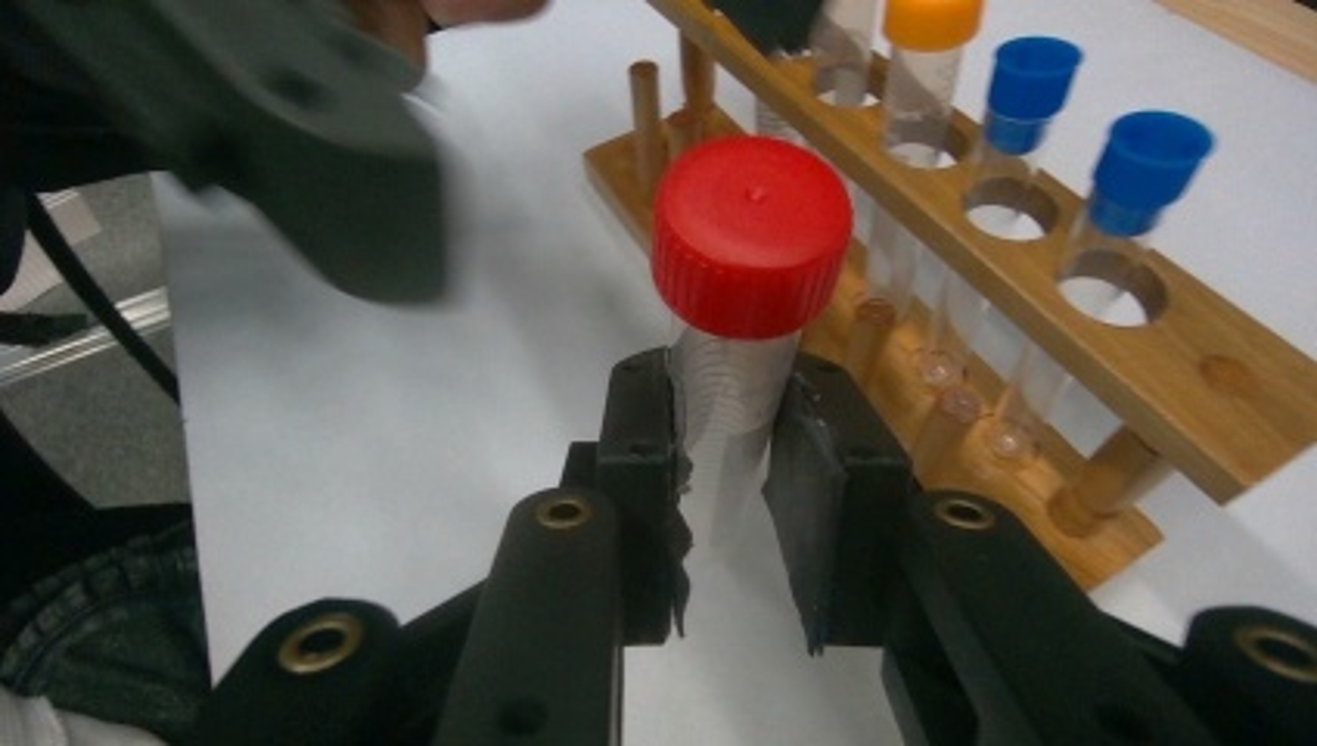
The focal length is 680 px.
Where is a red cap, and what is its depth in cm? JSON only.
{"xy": [753, 203], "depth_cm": 5.6}
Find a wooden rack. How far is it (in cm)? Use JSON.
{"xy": [1203, 380], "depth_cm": 13.3}
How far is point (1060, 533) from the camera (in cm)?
18.8
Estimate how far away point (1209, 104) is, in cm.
30.8
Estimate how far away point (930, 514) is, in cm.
7.0
